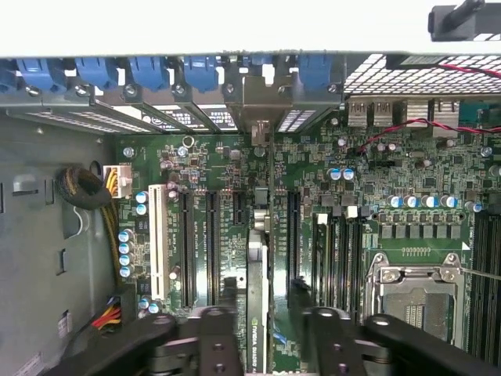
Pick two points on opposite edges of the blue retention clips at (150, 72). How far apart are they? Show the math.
True size ≈ 1.2 cm
Opposite edges: (133, 76), (164, 70)
Apparent size = √((164 − 133)² + (76 − 70)²) = 32 px
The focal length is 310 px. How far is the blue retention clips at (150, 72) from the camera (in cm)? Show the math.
Distance from the camera = focal length × true size ÷ apparent size = 310 × 1.2 ÷ 32 = 11.6 cm
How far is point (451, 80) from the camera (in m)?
0.161
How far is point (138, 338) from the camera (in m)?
0.088
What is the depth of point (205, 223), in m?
0.237
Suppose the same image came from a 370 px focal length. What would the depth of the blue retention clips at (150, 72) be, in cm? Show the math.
Distance from the camera = focal length × true size ÷ apparent size = 370 × 1.2 ÷ 32 = 13.9 cm
